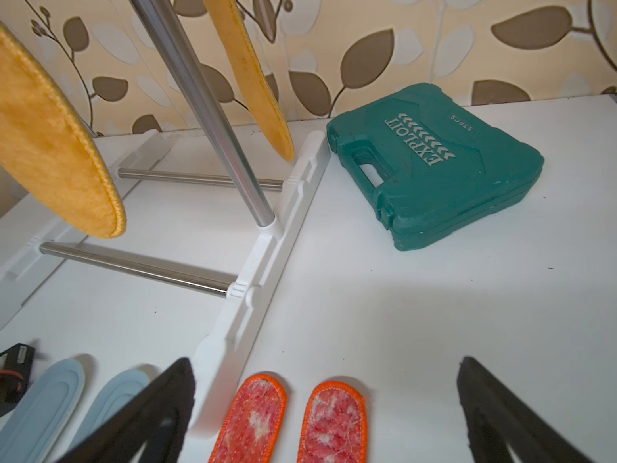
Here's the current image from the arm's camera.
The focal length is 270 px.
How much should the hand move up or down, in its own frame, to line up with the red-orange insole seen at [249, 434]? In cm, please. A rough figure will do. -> 17 centimeters down.
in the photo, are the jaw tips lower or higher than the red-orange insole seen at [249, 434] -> Higher.
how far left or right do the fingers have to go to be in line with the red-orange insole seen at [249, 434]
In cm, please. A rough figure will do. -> 7 centimeters to the left.
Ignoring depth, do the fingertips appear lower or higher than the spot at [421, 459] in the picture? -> Higher.
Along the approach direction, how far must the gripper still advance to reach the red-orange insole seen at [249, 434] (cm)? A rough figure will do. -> 7 centimeters.
